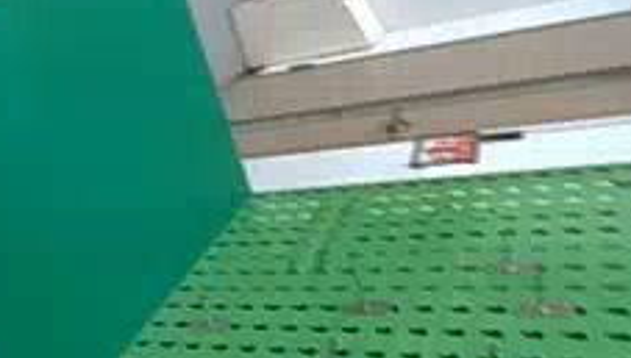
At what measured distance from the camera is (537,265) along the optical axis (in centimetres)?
89.8

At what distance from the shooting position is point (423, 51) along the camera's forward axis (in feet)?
8.510

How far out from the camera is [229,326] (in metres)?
0.949

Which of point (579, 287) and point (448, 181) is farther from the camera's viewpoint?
point (448, 181)

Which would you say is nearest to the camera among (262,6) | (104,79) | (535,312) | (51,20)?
(535,312)

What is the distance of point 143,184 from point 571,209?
73.2cm

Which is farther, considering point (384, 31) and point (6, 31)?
point (384, 31)

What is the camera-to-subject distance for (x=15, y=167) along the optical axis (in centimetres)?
81.2

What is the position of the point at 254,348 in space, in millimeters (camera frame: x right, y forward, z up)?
(-93, 888, -257)

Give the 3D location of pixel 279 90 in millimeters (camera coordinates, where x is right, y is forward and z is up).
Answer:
(-158, 2607, 375)

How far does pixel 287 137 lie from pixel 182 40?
88.4 cm

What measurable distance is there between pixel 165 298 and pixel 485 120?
110.1 cm

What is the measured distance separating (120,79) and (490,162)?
919mm

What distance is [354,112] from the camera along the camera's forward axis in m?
2.100

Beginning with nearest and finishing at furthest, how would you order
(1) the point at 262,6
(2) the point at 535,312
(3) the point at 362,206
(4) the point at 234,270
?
(2) the point at 535,312, (4) the point at 234,270, (3) the point at 362,206, (1) the point at 262,6

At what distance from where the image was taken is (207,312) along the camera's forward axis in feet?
3.292

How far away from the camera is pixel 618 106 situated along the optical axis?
1652 mm

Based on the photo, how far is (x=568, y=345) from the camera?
74.1cm

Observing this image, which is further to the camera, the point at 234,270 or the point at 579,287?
the point at 234,270

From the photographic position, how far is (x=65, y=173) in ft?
2.918

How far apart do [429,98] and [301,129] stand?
440 millimetres

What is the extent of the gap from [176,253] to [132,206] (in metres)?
0.145

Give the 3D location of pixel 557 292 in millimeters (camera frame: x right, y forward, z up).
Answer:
(335, 837, -159)
